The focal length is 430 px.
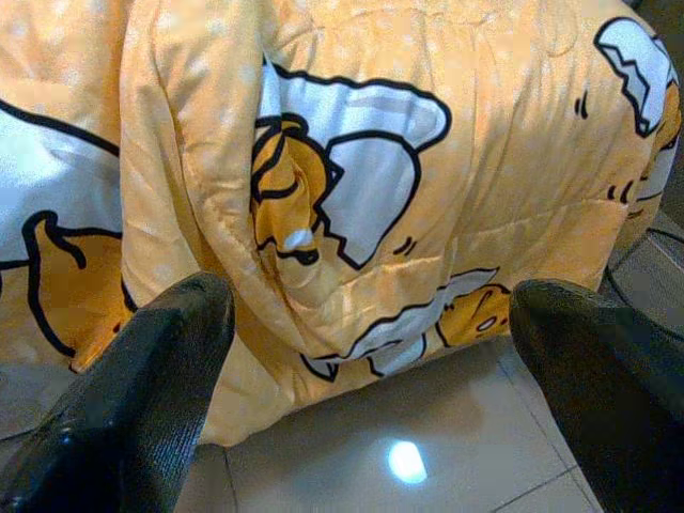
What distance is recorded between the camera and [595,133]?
0.416 metres

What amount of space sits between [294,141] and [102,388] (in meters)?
0.267

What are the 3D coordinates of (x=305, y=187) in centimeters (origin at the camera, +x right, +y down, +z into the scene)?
(-2.5, -4.6, 30.4)

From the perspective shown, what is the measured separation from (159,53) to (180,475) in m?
0.228

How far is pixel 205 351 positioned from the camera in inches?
3.39

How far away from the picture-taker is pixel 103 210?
267 millimetres

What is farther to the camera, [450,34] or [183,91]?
[450,34]

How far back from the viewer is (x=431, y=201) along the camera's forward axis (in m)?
0.361

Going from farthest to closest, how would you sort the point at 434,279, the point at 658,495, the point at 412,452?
the point at 412,452, the point at 434,279, the point at 658,495

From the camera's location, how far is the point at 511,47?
0.368 meters

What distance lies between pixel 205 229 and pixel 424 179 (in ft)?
0.580

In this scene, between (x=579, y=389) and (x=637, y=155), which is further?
(x=637, y=155)

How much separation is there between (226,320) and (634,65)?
488 millimetres

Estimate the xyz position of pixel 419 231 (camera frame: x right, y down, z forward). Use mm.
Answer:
(69, -19, 378)

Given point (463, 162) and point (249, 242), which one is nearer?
point (249, 242)

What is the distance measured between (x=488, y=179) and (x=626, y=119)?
170 millimetres

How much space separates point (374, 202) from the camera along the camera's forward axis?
34.6 cm

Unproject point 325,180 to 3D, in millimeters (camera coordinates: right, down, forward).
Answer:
(-11, -55, 325)

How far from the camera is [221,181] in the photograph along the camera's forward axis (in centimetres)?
25.9

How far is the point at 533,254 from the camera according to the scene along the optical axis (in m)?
0.504

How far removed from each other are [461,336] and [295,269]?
1.102ft

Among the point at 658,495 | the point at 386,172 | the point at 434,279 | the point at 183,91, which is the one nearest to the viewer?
the point at 658,495

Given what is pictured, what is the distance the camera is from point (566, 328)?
0.081 m
